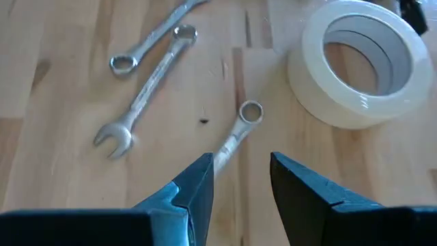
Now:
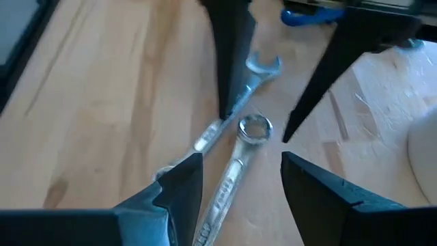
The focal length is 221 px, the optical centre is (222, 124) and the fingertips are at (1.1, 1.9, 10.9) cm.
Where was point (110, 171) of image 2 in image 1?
[81, 58]
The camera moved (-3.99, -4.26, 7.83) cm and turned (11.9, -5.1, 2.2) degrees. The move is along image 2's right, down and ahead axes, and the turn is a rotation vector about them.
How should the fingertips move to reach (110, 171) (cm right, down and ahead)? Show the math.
Match in image 1: (81, 58)
Lens distortion: small
Without the rotation = (81, 58) rotated by (-11.9, 5.1, -2.2) degrees = (110, 112)
Shift in y = 112 − 171 = -59 px
Pixels from centre = 112 − 124 = -12 px
Depth = (focal length × move down − pixels from centre × move ahead) / shift = (221 × (-4.26) − (-12) × 7.83) / (-59) = (-941.46 − (-93.96)) / (-59) = -847.5 / (-59) = 14.4 cm
Right of the camera = (x − centre x) × depth / focal length = (110 − 222) × 14.4 / 221 = -7.3 cm
Down from the camera = (y − centre y) × depth / focal length = (171 − 124) × 14.4 / 221 = 3.1 cm
Offset = (right, down, depth) − fingertips = (-7.3, 3.1, 14.4) − (1.1, 1.9, 10.9) = (-8.4, 1.2, 3.5) cm
If I closed now, would that point be between the fingertips? no
